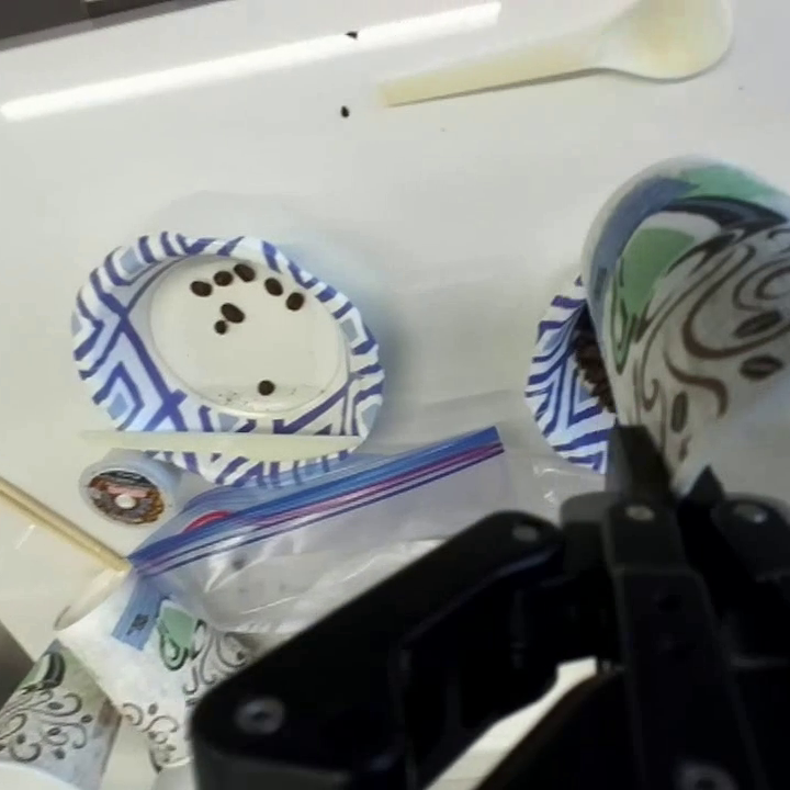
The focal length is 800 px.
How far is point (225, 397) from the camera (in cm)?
44.6
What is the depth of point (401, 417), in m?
0.452
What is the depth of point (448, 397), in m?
0.443
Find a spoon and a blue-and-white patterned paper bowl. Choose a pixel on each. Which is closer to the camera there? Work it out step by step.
Spoon: at (665, 40), depth ≈ 33.3 cm
Blue-and-white patterned paper bowl: at (222, 341), depth ≈ 42.6 cm
Compare the depths: 33.3 < 42.6
Answer: spoon
